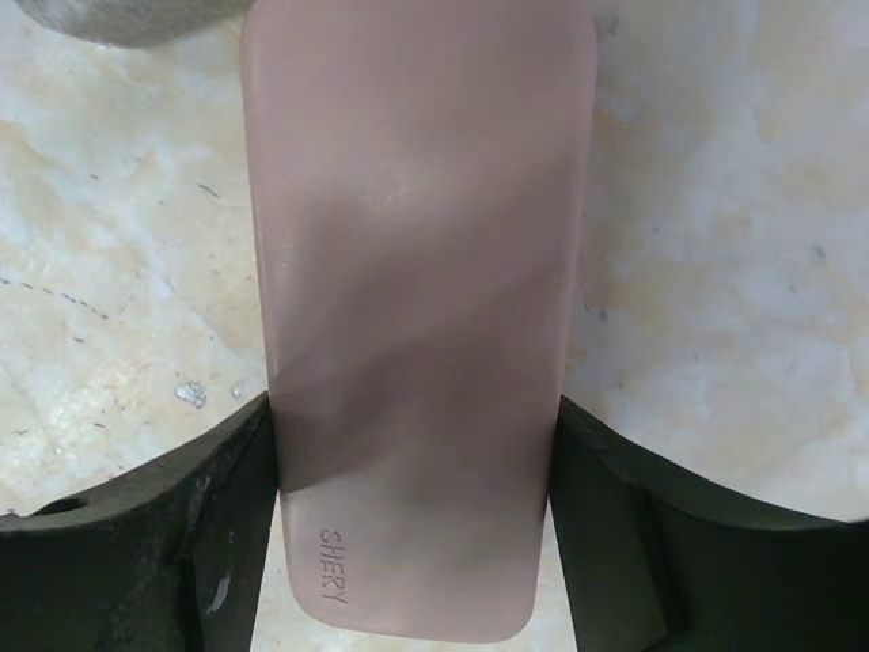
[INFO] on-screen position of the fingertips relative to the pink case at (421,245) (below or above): below
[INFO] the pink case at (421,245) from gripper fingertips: 6 centimetres
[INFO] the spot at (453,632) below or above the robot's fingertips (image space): below
